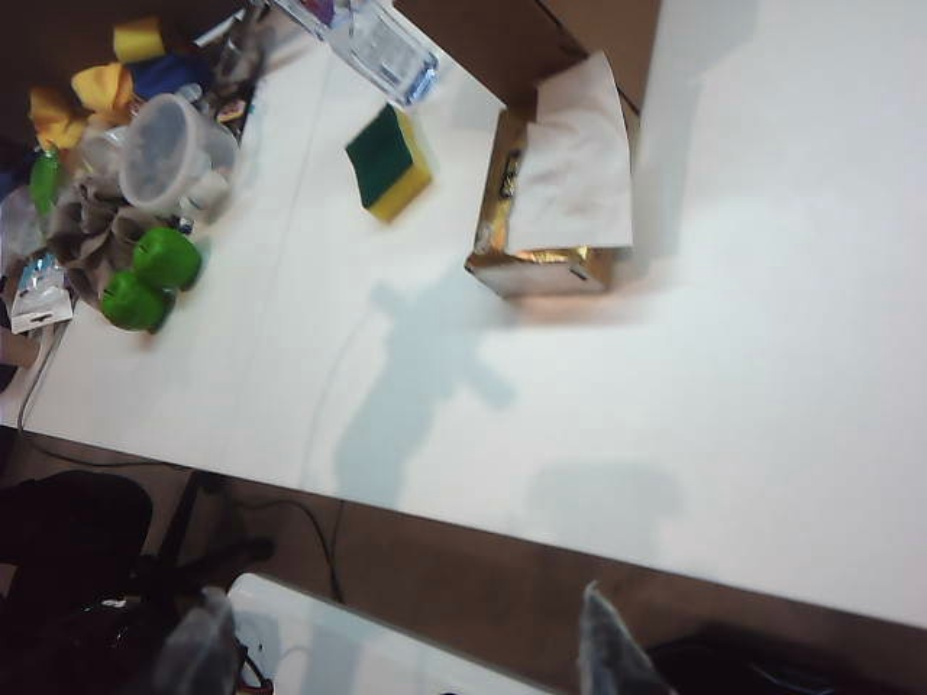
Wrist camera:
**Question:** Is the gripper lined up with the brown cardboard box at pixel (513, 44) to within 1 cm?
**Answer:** no

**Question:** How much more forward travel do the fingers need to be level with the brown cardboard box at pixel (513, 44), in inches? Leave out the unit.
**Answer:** 16.8

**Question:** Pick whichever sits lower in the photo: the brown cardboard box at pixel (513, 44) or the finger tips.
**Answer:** the finger tips

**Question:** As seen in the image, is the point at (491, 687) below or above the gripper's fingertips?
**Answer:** below

